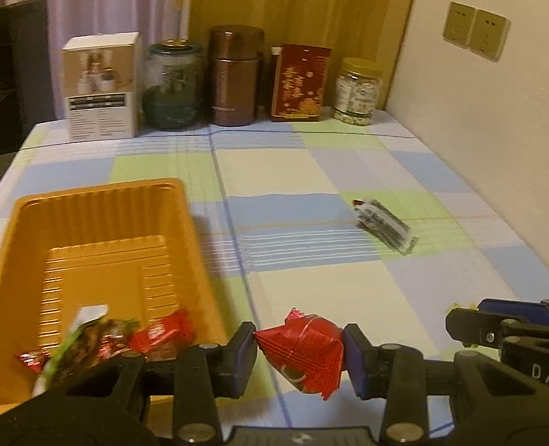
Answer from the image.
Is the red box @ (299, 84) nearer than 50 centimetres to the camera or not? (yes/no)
No.
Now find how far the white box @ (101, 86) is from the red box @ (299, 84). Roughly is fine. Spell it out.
Thirty-eight centimetres.
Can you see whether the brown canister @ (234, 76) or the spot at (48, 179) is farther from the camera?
The brown canister @ (234, 76).
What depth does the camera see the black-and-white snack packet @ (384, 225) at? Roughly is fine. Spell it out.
Forty-four centimetres.
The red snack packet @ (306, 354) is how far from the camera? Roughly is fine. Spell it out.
Fourteen centimetres.
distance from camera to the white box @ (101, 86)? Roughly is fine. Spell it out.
Fifty-four centimetres.
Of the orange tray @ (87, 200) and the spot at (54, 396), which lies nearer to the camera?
The spot at (54, 396).
